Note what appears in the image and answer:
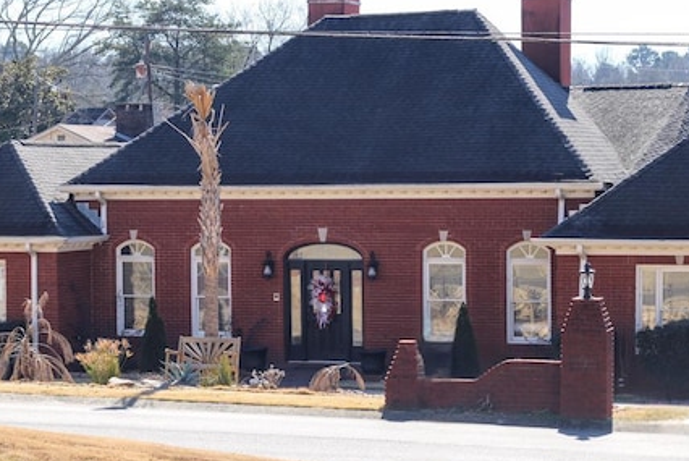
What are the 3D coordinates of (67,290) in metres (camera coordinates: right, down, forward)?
(-5.66, 1.22, 37.85)

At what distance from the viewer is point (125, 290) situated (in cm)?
3859

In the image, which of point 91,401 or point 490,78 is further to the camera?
point 490,78

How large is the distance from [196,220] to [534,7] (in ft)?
30.5

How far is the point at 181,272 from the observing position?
124 ft

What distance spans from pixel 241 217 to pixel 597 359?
42.6ft

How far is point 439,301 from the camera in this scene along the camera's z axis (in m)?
36.4

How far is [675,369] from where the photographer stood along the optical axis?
31916 millimetres

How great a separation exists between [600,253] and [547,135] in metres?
3.85

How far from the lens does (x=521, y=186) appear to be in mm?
35084

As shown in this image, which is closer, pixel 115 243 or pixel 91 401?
pixel 91 401

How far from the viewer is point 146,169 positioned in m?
38.5

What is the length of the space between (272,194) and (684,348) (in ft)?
31.0

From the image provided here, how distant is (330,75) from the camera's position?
132 ft

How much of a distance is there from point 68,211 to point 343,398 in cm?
1120

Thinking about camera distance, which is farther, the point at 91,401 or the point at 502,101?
the point at 502,101

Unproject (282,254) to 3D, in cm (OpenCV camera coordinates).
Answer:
(-125, 49, 3723)

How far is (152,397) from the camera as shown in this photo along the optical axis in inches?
1154

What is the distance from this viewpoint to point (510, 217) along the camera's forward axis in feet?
117

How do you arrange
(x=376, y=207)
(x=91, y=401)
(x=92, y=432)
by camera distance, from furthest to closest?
(x=376, y=207) > (x=91, y=401) > (x=92, y=432)

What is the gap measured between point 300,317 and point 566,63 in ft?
30.1

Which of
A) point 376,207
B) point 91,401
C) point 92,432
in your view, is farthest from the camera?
point 376,207

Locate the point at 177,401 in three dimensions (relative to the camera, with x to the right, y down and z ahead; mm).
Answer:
(-2613, 2676, 28890)
